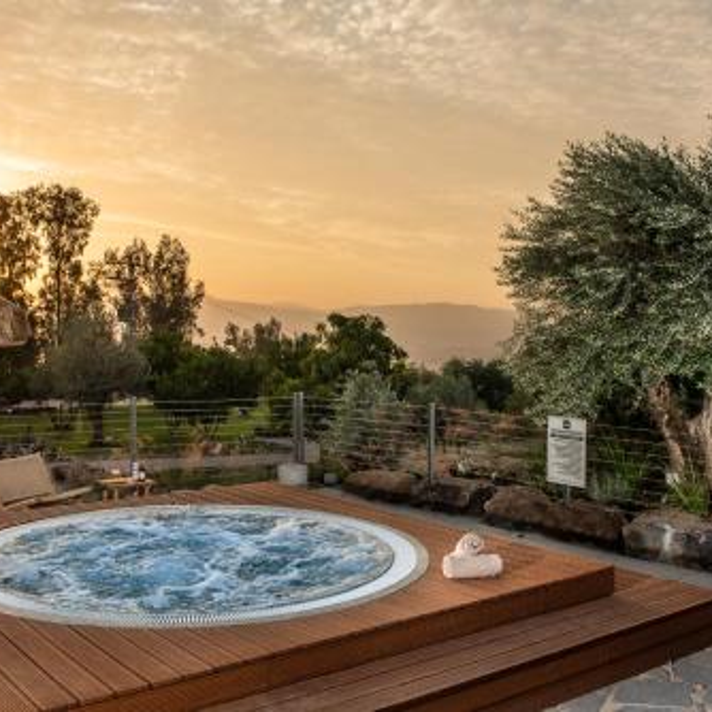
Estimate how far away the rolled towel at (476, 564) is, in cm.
545.3
